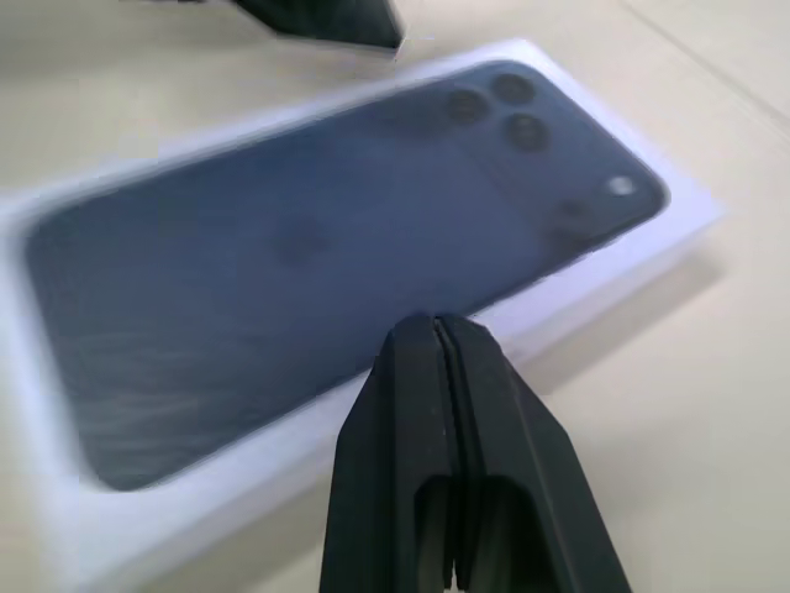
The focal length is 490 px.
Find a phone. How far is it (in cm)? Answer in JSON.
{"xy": [453, 219], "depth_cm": 11.7}
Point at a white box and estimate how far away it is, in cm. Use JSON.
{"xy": [114, 540], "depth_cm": 7.8}
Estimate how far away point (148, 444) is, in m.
0.085
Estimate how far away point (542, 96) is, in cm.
14.6
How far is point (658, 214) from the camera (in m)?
0.128
